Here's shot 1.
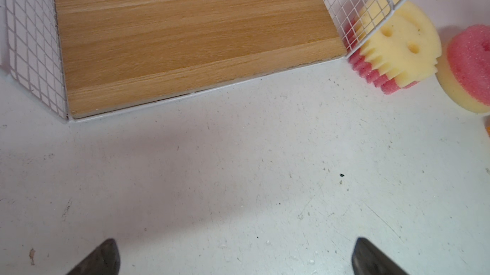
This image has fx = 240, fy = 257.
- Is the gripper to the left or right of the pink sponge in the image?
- left
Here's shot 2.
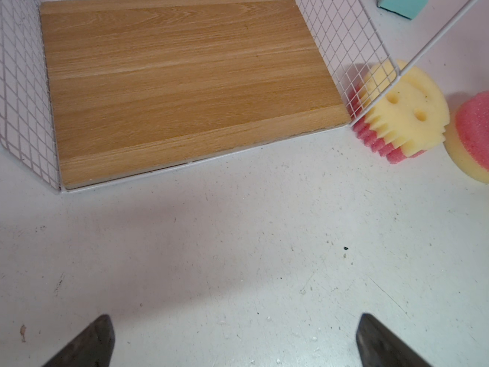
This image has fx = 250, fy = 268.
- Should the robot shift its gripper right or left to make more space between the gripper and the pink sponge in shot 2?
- left
